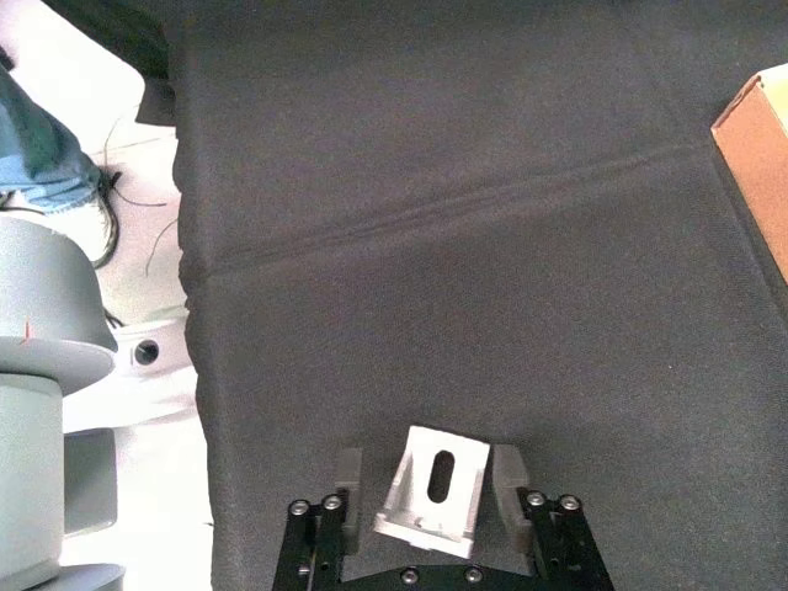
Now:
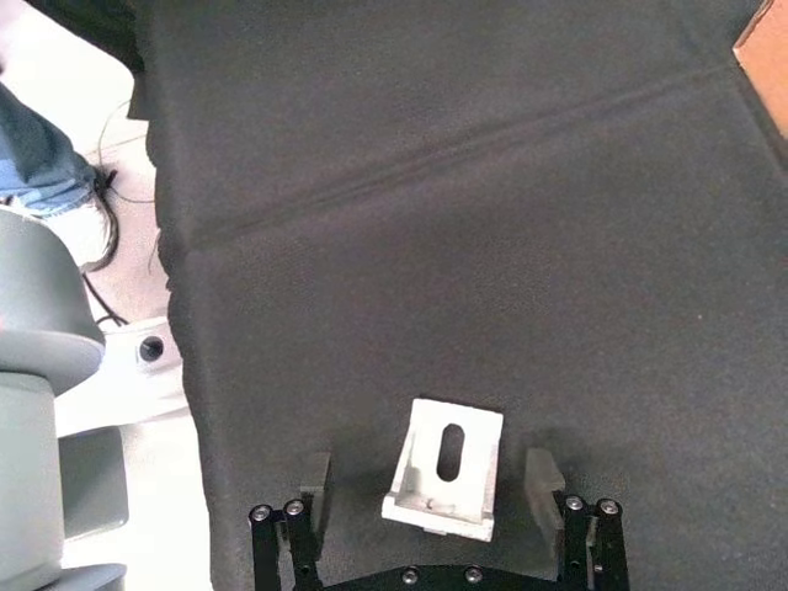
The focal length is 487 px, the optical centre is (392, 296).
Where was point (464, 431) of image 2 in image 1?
[454, 457]
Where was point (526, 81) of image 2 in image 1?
[527, 142]
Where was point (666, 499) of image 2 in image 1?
[631, 529]
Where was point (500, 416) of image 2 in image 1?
[487, 446]
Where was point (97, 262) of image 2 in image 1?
[96, 262]
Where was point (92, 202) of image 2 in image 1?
[95, 202]
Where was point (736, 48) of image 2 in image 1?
[714, 129]
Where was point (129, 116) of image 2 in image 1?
[138, 120]
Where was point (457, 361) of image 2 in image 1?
[451, 393]
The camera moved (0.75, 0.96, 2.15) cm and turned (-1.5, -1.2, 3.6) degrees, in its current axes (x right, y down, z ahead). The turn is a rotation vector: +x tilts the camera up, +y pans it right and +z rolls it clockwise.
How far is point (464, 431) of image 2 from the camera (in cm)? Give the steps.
Match in image 1: (454, 457)
Lens distortion: small
Without the rotation = (454, 457) rotated by (1.5, 1.2, -3.6) degrees = (473, 439)
Shift in x = 473 - 464 = 9 px, too small to triangulate
Estimated depth: about 18.8 cm
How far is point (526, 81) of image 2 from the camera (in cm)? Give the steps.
Match in image 1: (527, 142)
Lens distortion: small
Without the rotation = (527, 142) rotated by (1.5, 1.2, -3.6) degrees = (529, 118)
Shift in y = 118 - 81 = 37 px
Pixels from centre = 118 - 296 = -178 px
Depth = (focal length * move down - pixels from centre * move ahead) / shift = (487 * 0.96 - (-178) * 2.15) / 37 = (467.52 - (-382.7)) / 37 = 850.22 / 37 = 23.0 cm
